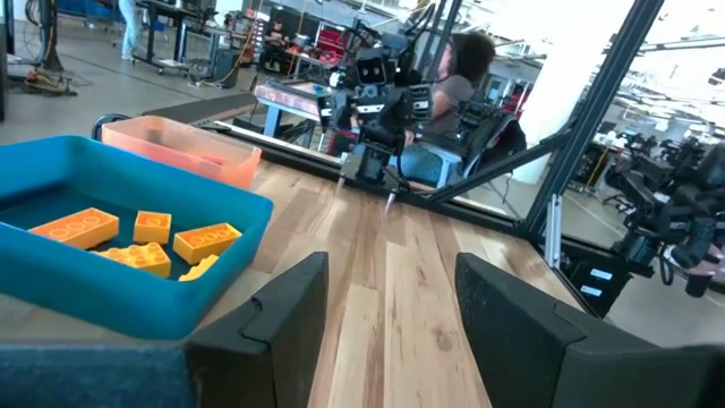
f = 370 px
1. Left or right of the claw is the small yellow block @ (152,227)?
left
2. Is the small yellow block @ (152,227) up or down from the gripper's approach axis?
down
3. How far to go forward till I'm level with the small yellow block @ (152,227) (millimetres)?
243
